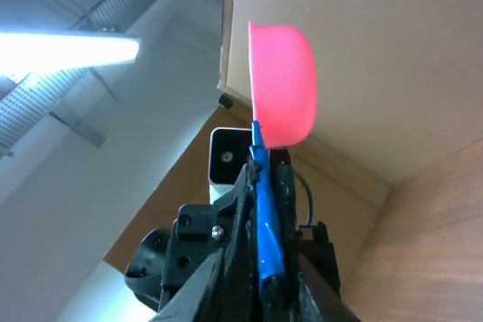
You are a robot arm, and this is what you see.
> will need to grip the pink scoop at column 283, row 70, how wide is it
Approx. 1.3 inches.
> What distance separates the pink scoop at column 283, row 70 from the camera?
Approx. 5.5 inches.
> Measure longest side of the pink scoop at column 283, row 70.
Approx. 2.5 inches.
